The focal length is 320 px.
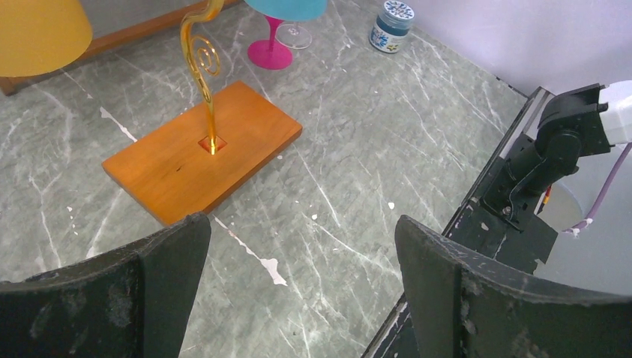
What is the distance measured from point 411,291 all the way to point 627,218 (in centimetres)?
59.5

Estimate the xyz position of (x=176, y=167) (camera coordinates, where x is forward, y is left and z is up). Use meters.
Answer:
(0.364, 0.157, 0.013)

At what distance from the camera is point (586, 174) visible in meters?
0.544

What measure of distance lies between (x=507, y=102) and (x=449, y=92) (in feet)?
0.415

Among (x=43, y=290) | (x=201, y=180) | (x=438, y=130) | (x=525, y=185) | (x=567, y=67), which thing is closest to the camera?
(x=43, y=290)

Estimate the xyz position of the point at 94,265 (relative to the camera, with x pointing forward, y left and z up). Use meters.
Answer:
(0.086, 0.060, -0.023)

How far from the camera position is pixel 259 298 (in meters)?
0.327

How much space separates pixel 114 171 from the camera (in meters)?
0.345

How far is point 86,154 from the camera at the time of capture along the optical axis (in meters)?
0.371

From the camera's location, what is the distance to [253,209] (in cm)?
38.0

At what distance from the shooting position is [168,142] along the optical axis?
380 mm

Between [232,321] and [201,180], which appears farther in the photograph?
[201,180]

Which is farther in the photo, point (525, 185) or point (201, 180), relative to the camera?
point (525, 185)

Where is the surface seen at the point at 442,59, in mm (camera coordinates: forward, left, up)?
(647, -254, 238)

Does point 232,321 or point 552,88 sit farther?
point 552,88

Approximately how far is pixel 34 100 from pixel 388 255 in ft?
1.557

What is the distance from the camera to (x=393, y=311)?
0.350 m

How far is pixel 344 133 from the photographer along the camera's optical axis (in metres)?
0.477

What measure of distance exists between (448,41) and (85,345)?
2.690 ft

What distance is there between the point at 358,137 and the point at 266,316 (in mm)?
277

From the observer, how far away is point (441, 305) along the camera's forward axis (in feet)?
0.313

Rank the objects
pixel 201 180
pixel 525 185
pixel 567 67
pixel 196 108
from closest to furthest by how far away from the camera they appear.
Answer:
pixel 201 180 → pixel 196 108 → pixel 525 185 → pixel 567 67

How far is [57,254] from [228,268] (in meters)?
0.162
